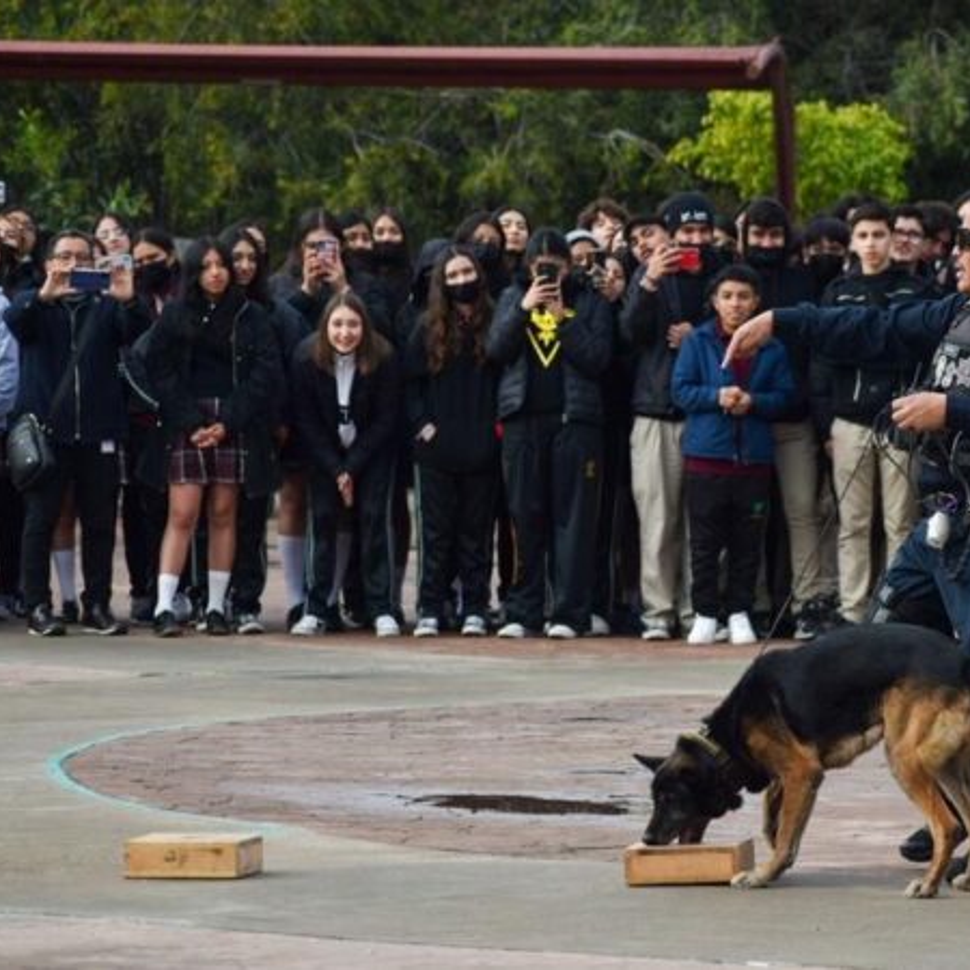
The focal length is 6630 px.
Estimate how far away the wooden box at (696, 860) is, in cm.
1962.5
